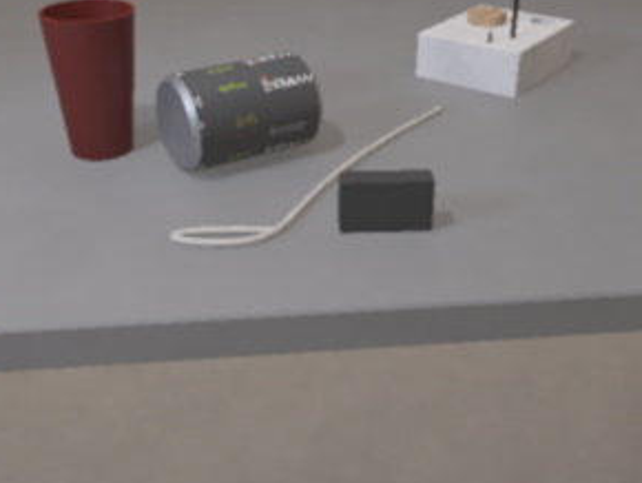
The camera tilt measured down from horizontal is 30 degrees.
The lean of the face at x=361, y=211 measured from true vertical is 0 degrees.
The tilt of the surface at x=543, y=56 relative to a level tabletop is 89 degrees.
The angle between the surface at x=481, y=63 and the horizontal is 90 degrees.
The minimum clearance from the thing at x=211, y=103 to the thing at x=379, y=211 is 9.5 cm.
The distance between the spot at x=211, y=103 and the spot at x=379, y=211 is 14.8 cm.
